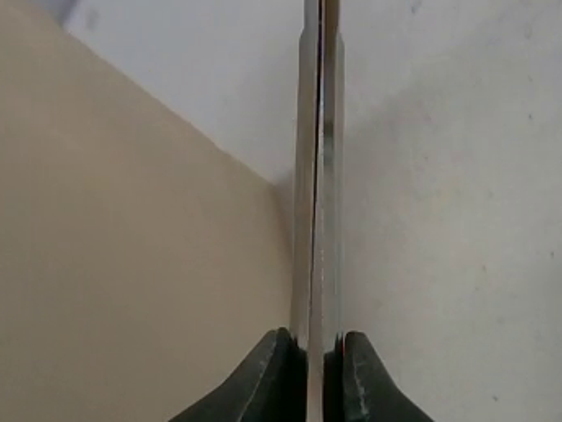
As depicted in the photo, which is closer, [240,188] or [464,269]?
[464,269]

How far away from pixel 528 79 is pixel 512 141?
0.028 meters

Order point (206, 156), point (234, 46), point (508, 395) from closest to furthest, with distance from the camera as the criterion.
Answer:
point (508, 395), point (206, 156), point (234, 46)

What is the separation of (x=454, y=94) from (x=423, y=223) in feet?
0.210

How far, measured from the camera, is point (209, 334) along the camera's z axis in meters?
0.292

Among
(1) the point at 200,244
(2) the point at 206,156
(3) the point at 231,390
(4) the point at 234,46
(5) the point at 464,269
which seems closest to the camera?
(3) the point at 231,390

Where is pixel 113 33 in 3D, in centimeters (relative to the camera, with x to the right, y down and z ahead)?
(-16.6, -17.5, 68.0)

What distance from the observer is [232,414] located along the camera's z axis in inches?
3.70

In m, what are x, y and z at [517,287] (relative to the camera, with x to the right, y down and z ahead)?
(0.102, 0.033, 0.266)

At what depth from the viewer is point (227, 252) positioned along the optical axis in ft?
1.095

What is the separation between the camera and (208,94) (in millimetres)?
506

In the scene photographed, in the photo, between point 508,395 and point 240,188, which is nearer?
point 508,395

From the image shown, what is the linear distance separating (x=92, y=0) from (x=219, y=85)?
1.069 feet

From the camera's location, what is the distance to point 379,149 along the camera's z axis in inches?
13.63

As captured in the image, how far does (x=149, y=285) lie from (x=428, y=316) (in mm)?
131

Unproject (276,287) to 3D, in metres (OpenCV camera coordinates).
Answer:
(-0.002, 0.044, 0.364)

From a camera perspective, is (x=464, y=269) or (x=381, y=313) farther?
(x=381, y=313)

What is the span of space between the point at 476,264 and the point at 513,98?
0.075m

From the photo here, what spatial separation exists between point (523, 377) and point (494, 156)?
0.099 meters

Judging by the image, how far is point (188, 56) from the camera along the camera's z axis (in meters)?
0.541

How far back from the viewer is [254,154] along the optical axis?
0.444 m

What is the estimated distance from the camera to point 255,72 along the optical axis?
45.6 cm

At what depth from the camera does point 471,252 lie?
28.8 centimetres
